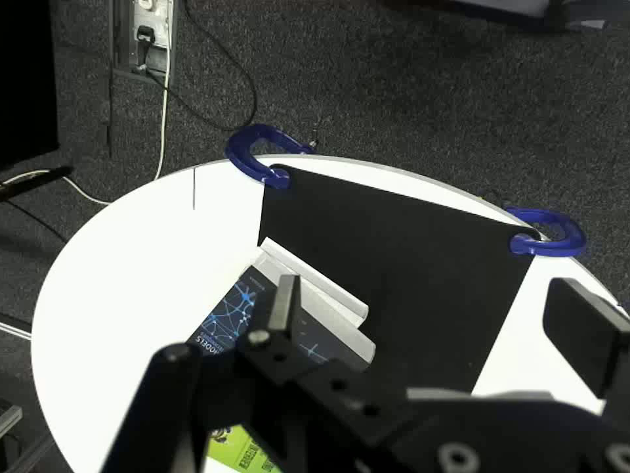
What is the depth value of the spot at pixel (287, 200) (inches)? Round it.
25

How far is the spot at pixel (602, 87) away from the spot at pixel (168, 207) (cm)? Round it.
108

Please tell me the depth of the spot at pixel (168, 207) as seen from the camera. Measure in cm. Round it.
68

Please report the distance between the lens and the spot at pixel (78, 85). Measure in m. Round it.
1.45

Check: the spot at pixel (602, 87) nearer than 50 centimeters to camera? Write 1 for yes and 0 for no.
0

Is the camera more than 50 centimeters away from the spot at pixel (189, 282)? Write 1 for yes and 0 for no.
1

